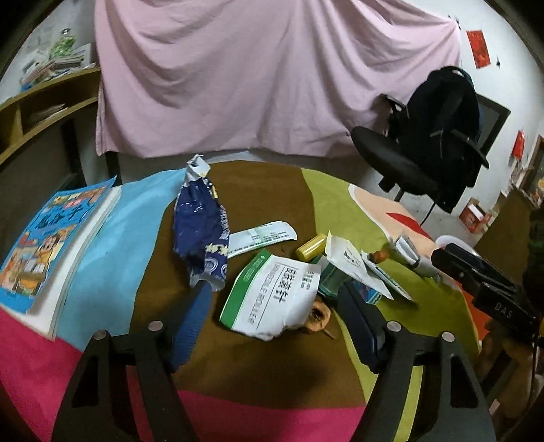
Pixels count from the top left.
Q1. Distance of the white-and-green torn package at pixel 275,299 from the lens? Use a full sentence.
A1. Judging by eye, the white-and-green torn package at pixel 275,299 is 12.1cm from the camera.

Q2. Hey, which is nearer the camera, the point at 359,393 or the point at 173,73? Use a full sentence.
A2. In the depth comparison of the point at 359,393 and the point at 173,73, the closer one is the point at 359,393.

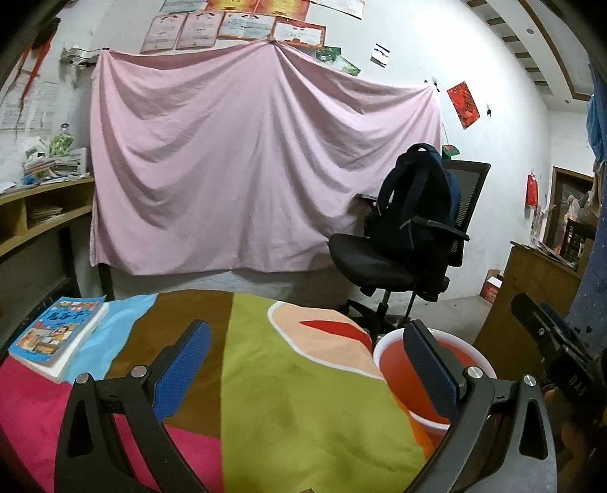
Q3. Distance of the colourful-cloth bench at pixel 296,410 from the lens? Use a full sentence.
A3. Judging by eye, the colourful-cloth bench at pixel 296,410 is 20.0cm from the camera.

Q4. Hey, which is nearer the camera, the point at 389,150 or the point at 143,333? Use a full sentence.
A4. In the depth comparison of the point at 389,150 and the point at 143,333, the closer one is the point at 143,333.

